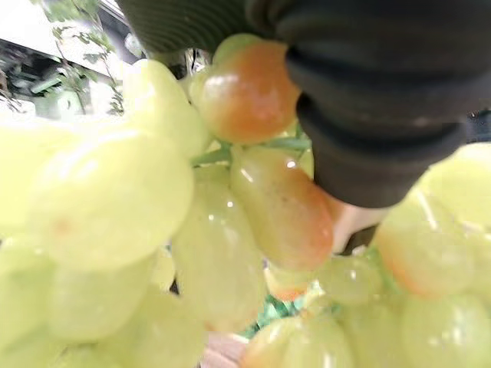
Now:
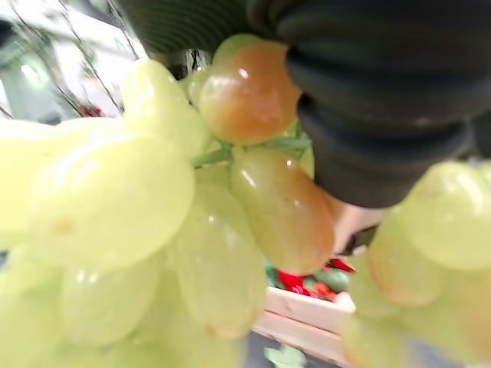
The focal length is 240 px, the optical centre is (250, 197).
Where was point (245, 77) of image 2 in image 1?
moved
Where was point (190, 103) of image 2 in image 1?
moved
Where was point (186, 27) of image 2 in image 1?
on the gripper
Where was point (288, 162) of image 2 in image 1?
moved
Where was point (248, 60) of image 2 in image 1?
moved
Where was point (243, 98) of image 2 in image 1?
moved
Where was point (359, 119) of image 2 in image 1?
on the gripper
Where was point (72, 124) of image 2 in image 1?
on the gripper
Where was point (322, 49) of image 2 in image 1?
on the gripper
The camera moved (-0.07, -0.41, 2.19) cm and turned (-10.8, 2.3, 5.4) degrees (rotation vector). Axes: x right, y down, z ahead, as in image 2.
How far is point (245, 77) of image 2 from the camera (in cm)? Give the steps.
Same point in image 1: it moved, so can't triangulate
Depth by eye ~ 7.4 cm
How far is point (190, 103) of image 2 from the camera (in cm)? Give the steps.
Same point in image 1: it moved, so can't triangulate
Depth by eye ~ 8.9 cm
